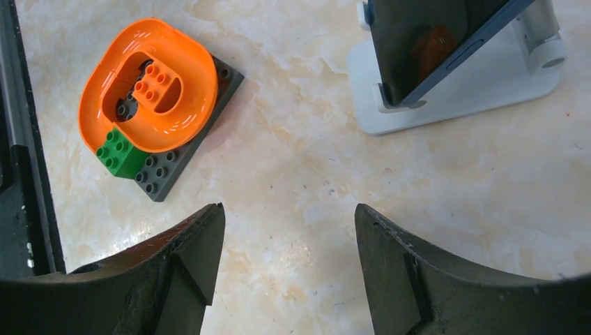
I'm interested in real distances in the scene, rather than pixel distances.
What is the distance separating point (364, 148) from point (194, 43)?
0.508ft

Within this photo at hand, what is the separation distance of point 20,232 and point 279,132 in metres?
0.311

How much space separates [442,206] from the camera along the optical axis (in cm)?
17.8

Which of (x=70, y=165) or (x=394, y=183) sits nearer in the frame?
(x=394, y=183)

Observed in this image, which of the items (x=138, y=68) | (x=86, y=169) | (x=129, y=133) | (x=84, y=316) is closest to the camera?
(x=84, y=316)

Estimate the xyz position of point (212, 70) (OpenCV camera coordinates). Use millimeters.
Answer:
(-61, -74, 223)

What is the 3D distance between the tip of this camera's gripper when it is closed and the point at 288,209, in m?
0.065

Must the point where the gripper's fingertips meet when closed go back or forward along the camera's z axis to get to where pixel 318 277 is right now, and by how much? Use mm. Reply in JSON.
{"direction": "forward", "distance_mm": 49}

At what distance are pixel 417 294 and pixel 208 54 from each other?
0.707 feet

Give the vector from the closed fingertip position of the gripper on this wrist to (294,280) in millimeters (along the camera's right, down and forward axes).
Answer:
(3, 54, 54)

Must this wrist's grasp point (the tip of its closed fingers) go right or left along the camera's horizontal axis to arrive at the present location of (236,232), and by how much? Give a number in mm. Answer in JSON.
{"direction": "left", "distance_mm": 40}

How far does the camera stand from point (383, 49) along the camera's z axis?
153mm

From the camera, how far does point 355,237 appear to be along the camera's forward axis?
19.3cm

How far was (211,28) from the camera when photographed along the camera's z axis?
27.0cm

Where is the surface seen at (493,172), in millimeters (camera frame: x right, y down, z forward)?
(114, 2, 171)

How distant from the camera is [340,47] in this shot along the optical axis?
0.724ft

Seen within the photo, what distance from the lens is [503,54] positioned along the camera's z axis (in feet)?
0.572

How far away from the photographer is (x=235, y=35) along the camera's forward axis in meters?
0.258

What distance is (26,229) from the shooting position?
31.6 cm

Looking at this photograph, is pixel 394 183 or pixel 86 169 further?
pixel 86 169

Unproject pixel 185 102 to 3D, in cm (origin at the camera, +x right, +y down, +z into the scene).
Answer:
(-8.3, -5.1, 22.8)

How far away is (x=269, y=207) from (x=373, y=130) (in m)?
0.090

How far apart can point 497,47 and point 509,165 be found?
0.231 ft

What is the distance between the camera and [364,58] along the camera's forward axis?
0.208 m

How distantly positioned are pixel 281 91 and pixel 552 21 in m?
0.161

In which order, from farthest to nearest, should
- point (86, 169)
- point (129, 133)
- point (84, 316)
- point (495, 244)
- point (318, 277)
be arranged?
point (86, 169) > point (129, 133) > point (318, 277) > point (495, 244) > point (84, 316)
